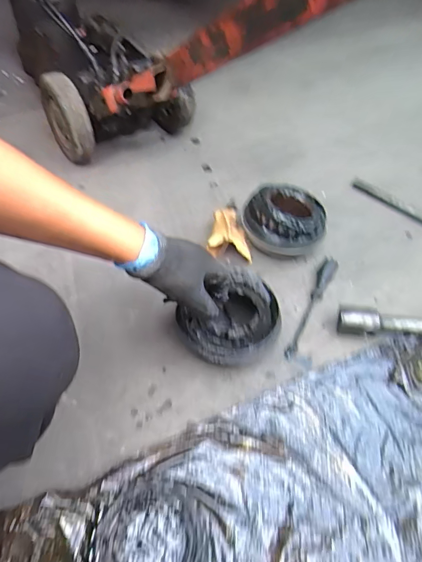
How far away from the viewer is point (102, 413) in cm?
54.6

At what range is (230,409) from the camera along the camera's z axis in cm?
55.9

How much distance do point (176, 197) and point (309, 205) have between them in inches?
11.65

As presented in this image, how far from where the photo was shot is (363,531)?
48.7 centimetres

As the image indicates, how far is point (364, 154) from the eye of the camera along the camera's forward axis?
99.5 cm

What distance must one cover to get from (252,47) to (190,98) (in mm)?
441

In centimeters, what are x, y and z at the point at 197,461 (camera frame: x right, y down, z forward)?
(-1.8, 24.7, 51.7)

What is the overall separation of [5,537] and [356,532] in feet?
1.389

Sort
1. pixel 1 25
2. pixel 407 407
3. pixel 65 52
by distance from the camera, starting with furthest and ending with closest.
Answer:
1. pixel 1 25
2. pixel 65 52
3. pixel 407 407

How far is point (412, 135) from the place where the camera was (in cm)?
103.1

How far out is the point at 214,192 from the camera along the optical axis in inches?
33.30

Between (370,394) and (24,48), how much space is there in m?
1.151

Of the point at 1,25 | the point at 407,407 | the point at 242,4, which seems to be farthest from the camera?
the point at 1,25

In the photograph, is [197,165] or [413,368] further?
[197,165]

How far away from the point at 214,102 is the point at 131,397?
0.761 meters

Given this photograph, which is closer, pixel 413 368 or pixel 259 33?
pixel 259 33

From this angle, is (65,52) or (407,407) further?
(65,52)

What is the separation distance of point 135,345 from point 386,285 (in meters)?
0.479

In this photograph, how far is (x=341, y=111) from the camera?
1.044 metres

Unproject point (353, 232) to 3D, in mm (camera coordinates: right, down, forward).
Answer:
(301, -102, 798)

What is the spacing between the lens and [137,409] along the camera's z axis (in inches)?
21.82

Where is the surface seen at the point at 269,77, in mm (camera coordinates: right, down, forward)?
(165, -569, 1059)

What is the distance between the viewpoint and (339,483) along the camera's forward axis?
517mm
